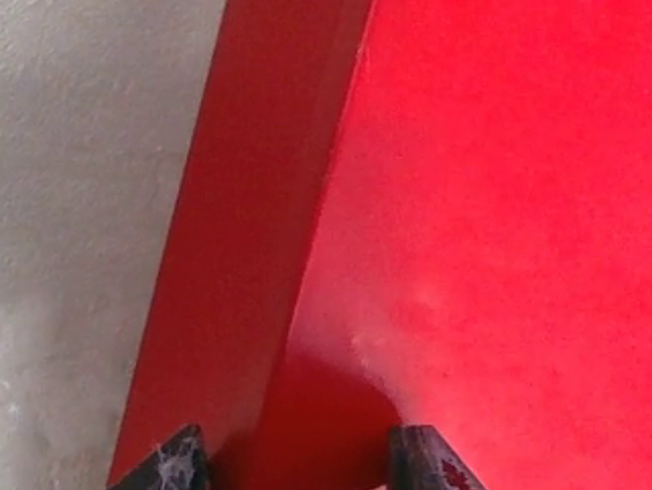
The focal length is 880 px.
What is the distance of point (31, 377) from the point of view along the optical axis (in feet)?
0.60

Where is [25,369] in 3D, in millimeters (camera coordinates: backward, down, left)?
(-182, 26, 62)

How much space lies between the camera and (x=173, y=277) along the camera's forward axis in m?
0.18

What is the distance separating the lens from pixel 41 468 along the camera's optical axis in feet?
0.61

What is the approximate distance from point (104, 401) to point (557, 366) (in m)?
0.10

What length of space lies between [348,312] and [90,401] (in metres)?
0.08

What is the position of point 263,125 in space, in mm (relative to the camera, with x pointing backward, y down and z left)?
(-159, -21, 11)

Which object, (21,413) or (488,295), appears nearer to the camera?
(488,295)

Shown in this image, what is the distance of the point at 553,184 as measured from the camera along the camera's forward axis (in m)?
0.15

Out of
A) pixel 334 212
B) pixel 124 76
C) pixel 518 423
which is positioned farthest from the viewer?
pixel 124 76

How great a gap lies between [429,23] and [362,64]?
0.01m

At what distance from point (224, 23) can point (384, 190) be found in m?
0.07

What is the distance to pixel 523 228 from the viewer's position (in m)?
0.15

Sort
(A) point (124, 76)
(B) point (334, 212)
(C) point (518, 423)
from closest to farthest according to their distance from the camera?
(B) point (334, 212)
(C) point (518, 423)
(A) point (124, 76)

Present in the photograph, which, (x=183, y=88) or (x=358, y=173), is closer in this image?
(x=358, y=173)

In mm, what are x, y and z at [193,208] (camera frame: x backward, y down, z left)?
(-180, -7, 27)

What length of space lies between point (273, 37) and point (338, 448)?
75mm

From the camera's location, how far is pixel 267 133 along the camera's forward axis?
0.16 meters

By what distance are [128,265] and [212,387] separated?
1.84 inches

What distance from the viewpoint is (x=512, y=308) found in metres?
0.15

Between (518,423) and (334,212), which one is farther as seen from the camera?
(518,423)

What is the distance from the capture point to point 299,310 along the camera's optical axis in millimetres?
136

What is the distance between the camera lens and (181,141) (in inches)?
7.46
